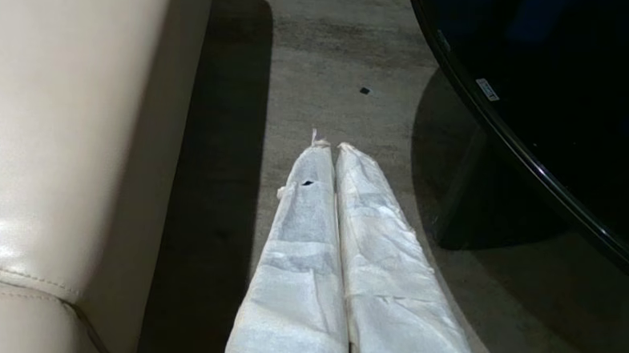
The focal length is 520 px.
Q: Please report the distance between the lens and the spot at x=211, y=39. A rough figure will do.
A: 1.06m.
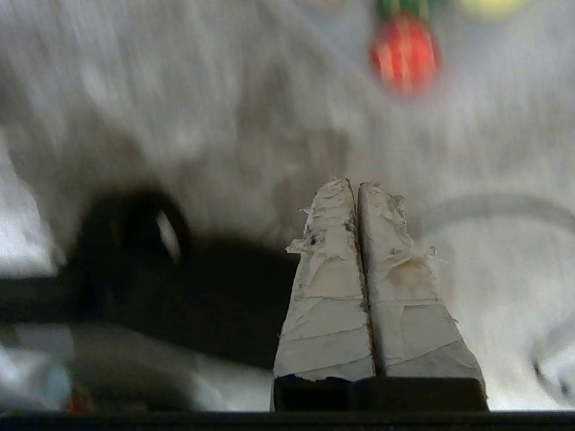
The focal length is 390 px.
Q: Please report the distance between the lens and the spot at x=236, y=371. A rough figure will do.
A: 0.32m.
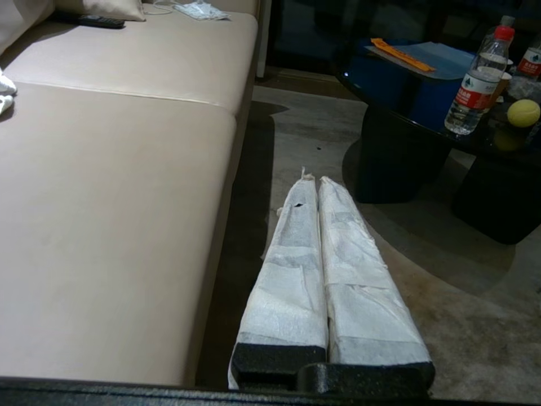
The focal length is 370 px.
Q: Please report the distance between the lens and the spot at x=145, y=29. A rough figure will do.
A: 1.06m.
